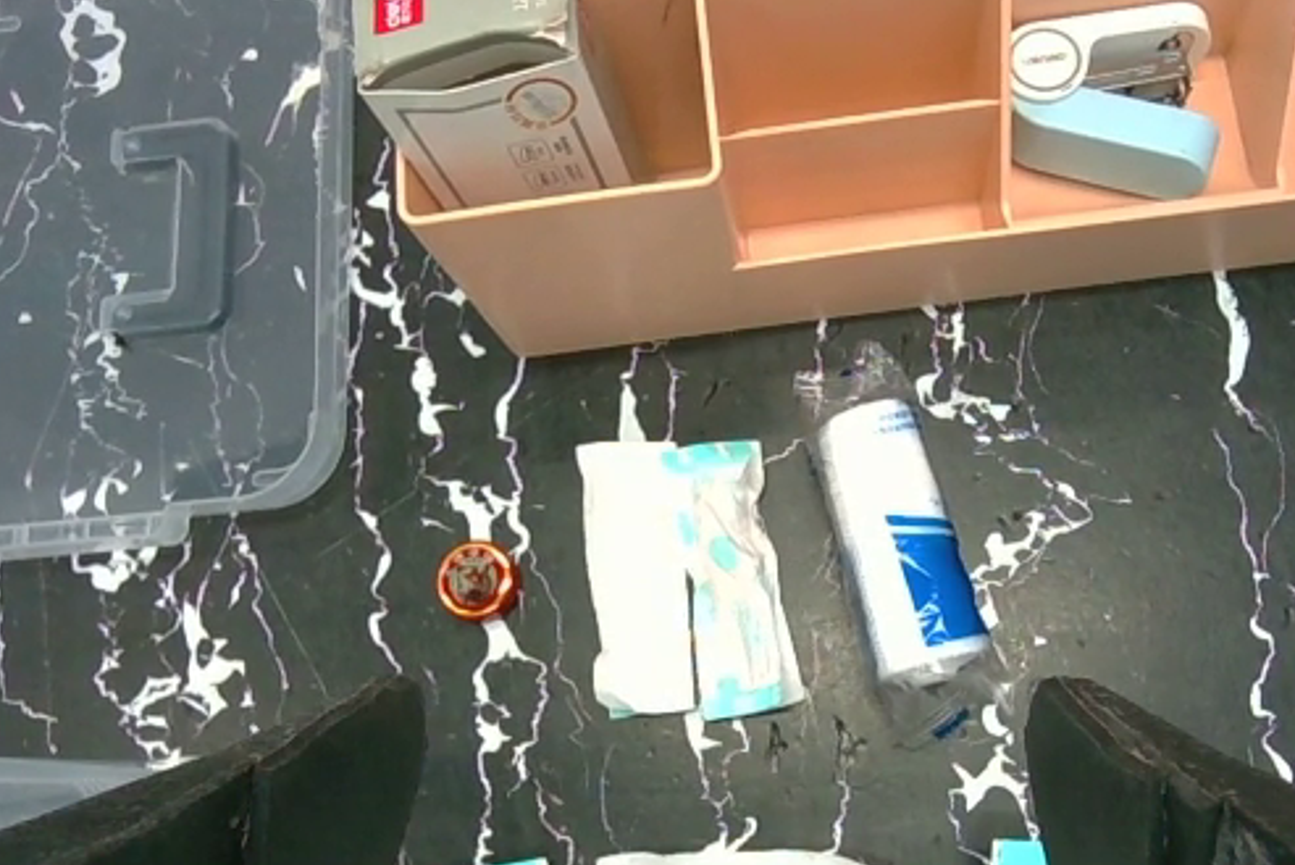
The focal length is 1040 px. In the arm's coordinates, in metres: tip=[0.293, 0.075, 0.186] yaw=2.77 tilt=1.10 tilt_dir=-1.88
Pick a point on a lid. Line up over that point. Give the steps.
Lid: at (143, 93)
Going straight down, the gripper lands at: (807, 753)
Gap right in the image ≈ -0.245 m
Gap up in the image ≈ 0.243 m
Image right, in the arm's axes = (cos(yaw), sin(yaw)) = (cos(2.77), sin(2.77)) = (-0.932, 0.363)
Image up, in the arm's axes = (-sin(yaw), cos(yaw)) = (-0.363, -0.932)
Move = gap right · image right + gap up · image up = -0.245 · (-0.932, 0.363) + 0.243 · (-0.363, -0.932) = (0.140, -0.315) m
Target = tip + move = (0.293, 0.075) + (0.140, -0.315) = (0.433, -0.240) m
Length of the move = √(0.140² + (-0.315)²) = 0.345 m
Lined up before moving (within 0.02 m)? 0.345 ≥ 0.02, so no
